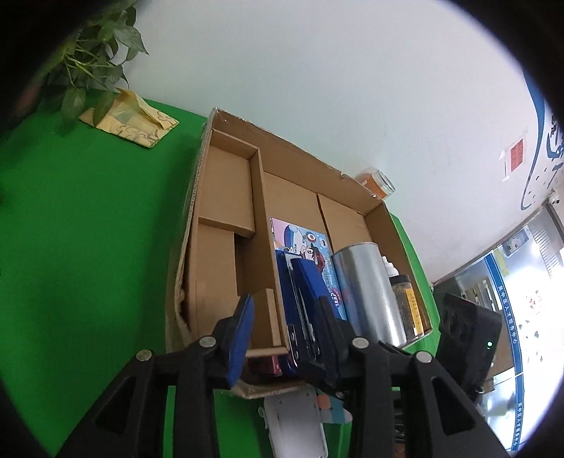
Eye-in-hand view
camera range to the yellow paper bag at [130, 120] ... 274 mm
farther-by the silver can at [367, 292] vs the stapler at [300, 292] ... 60 mm
Euclidean distance the stapler at [300, 292] to the silver can at [367, 292] ... 114 mm
the brown spice jar at [409, 299] z-depth ... 297 mm
the cardboard divider at [261, 247] vs the surface at [186, 308] nearer camera ... the surface at [186, 308]
the surface at [283, 274] depth ... 219 mm
